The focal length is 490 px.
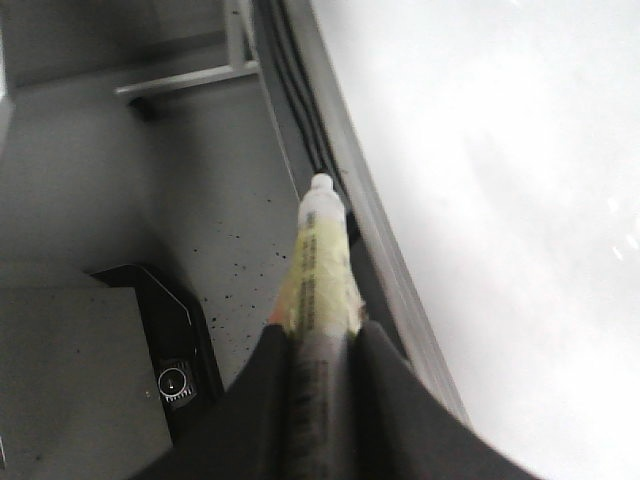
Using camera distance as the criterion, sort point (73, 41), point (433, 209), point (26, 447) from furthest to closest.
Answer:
1. point (73, 41)
2. point (26, 447)
3. point (433, 209)

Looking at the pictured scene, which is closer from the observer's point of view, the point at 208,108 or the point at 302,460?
the point at 302,460

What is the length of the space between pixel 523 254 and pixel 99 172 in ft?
3.757

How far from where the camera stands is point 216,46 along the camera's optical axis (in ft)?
4.119

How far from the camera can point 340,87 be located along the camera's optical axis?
1.034 feet

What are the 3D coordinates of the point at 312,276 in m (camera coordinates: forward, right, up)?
(0.127, -0.003, -0.012)

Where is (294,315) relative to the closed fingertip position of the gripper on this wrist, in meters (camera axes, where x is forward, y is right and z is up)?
(0.001, -0.008, 0.011)

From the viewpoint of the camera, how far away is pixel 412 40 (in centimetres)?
27.9

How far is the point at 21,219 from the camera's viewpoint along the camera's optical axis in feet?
3.720

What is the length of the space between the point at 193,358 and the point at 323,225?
0.887 m

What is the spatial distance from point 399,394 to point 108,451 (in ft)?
2.245

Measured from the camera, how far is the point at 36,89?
1.221 metres

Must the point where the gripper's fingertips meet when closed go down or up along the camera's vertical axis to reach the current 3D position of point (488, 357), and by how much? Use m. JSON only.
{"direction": "down", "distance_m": 0.036}

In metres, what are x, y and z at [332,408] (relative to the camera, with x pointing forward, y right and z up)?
(0.095, 0.002, -0.035)

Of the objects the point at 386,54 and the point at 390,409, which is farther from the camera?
the point at 386,54

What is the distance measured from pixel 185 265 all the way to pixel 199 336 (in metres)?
0.181

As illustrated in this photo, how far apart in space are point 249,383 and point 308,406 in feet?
0.051

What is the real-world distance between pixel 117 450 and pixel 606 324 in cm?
65.0

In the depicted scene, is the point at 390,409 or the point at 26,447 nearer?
the point at 390,409

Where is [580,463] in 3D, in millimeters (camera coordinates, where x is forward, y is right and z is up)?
(232, 120, -110)

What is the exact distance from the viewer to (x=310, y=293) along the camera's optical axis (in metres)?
0.122

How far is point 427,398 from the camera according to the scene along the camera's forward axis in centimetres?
8.2

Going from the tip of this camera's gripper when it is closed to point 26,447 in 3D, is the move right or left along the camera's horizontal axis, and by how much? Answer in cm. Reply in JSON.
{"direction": "left", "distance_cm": 31.4}

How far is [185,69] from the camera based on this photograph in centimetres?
125.2

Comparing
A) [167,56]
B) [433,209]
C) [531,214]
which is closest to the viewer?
[531,214]

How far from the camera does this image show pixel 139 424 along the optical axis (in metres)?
0.745

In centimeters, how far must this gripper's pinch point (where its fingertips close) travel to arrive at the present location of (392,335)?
19.8
